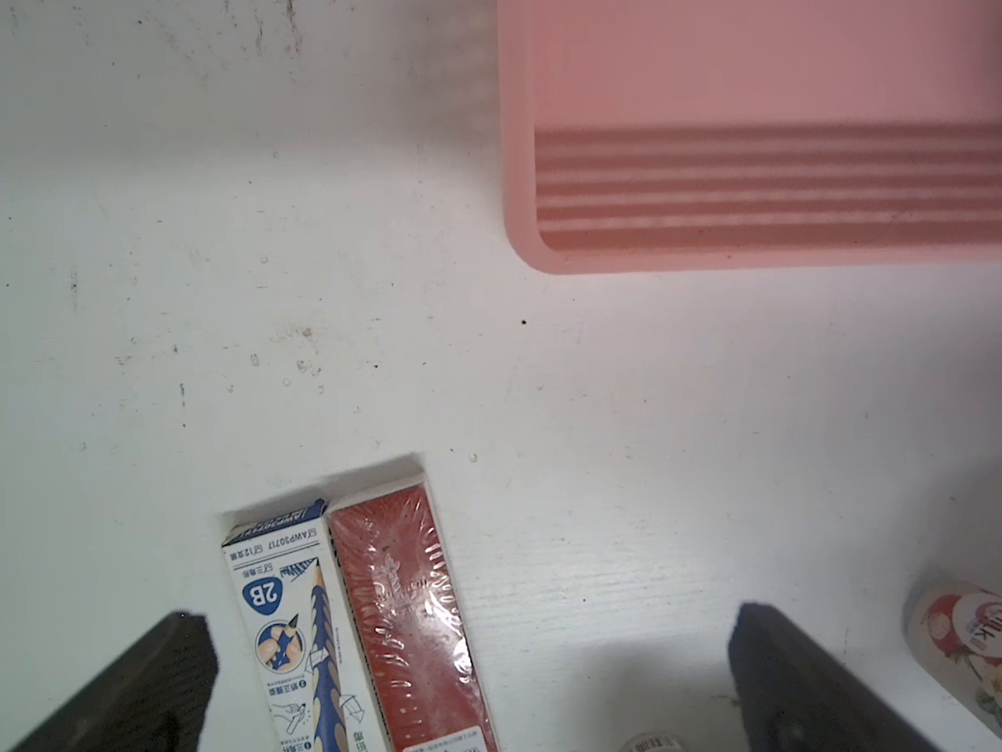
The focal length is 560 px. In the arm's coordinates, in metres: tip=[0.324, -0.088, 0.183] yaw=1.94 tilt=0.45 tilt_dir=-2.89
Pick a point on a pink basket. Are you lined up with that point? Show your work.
Pink basket: pixel (777, 50)
Going straight down, the gripper lands at: (454, 423)
Gap right in the image ≈ 0.156 m
Gap up in the image ≈ 0.169 m
Image right, in the arm's axes = (cos(yaw), sin(yaw)) = (cos(1.94), sin(1.94)) = (-0.361, 0.933)
Image up, in the arm's axes = (-sin(yaw), cos(yaw)) = (-0.933, -0.361)
Move = gap right · image right + gap up · image up = 0.156 · (-0.361, 0.933) + 0.169 · (-0.933, -0.361) = (-0.214, 0.085) m
Goal = tip + move = (0.324, -0.088) + (-0.214, 0.085) = (0.110, -0.003) m
Length of the move = √((-0.214)² + 0.085²) = 0.230 m
Lined up (within 0.02 m)? 0.230 ≥ 0.02, so no
